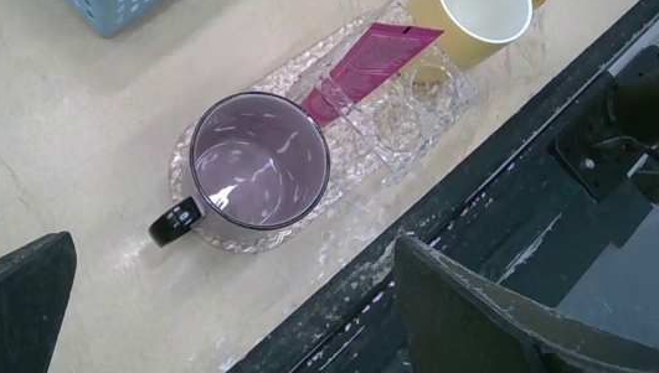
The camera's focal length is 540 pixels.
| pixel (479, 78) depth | 52.7cm |
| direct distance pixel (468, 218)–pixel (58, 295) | 39.7cm |
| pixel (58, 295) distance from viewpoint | 13.0cm |
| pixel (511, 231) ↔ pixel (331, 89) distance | 22.7cm |
